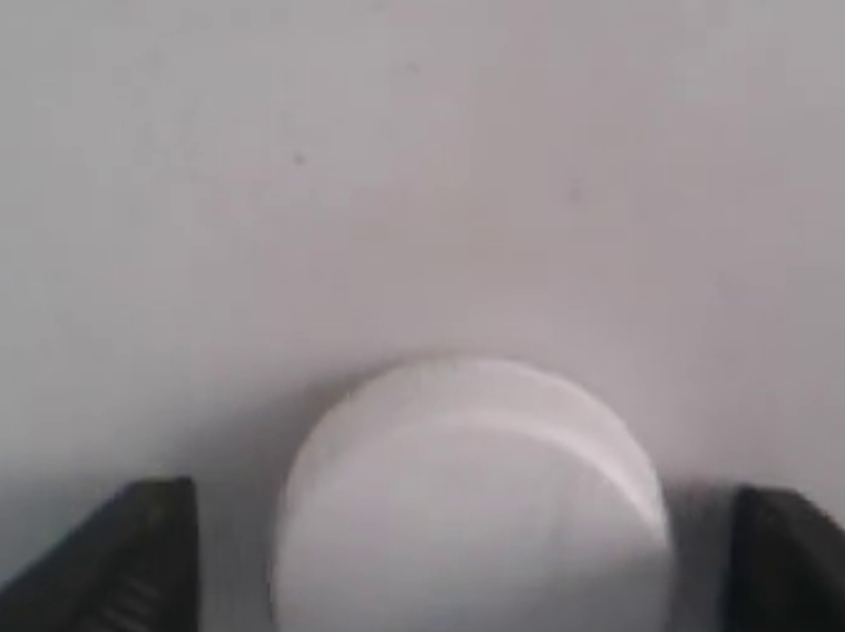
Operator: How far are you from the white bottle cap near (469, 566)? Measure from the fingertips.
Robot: 1.2 centimetres.
